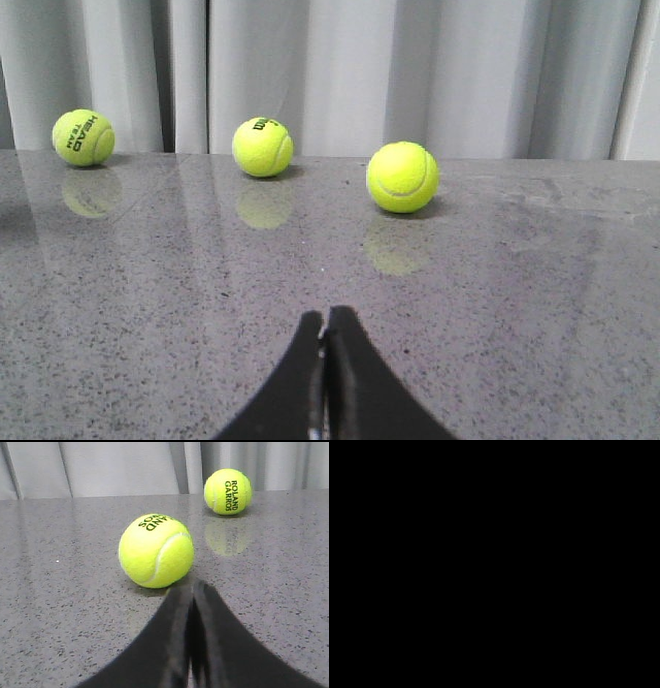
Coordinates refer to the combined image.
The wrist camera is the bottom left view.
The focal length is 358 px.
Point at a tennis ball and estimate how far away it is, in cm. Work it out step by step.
Position in the image: (155, 550)
Endpoints: (118, 551), (193, 551)
Size in the image = 193 - 118 = 75 px
Actual size ~ 6.7 cm
Depth = focal length * actual size / size in the image = 358 * 6.7 / 75 = 32.0 cm
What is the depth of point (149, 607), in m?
0.303
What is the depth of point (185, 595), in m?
0.110
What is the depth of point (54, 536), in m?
0.479
